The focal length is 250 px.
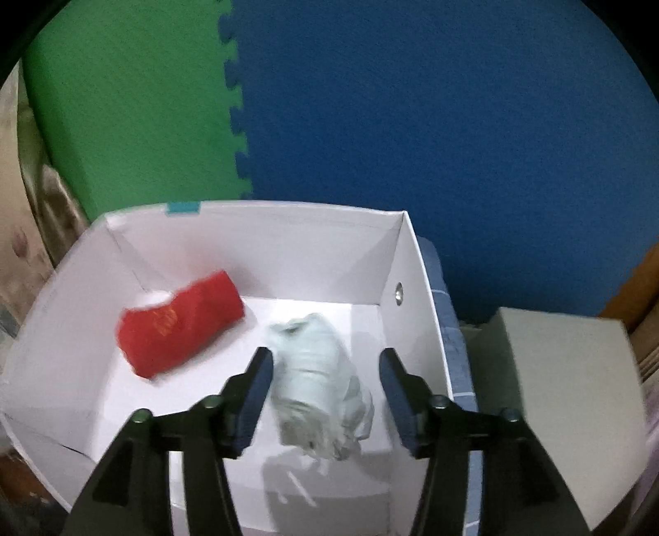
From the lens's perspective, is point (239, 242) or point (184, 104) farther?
point (184, 104)

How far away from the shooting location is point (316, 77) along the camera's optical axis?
0.230 meters

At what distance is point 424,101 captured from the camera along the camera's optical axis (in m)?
0.232

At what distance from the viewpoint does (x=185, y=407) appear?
17.5 cm

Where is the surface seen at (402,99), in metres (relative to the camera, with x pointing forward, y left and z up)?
(0.236, -0.092, 0.223)

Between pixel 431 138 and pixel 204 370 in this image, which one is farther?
pixel 431 138

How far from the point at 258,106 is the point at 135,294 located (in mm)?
286

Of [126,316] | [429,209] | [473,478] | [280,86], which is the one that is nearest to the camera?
[473,478]

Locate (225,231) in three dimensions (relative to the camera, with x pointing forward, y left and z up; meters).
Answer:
(0.191, 0.081, 0.042)

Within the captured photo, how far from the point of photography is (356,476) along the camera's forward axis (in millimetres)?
151

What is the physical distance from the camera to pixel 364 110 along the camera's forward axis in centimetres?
25.7

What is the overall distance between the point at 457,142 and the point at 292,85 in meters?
0.224

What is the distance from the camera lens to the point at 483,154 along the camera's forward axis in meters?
0.265

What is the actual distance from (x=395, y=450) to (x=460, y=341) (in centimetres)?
13.2

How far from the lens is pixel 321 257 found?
209 millimetres

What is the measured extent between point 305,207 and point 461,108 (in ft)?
0.825

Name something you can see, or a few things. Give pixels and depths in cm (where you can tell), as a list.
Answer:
- pale crumpled garment (317, 384)
- beige box (569, 392)
- rolled red garment (181, 322): 18.3 cm
- white shoe box (62, 330)

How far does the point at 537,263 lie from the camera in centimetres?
36.9
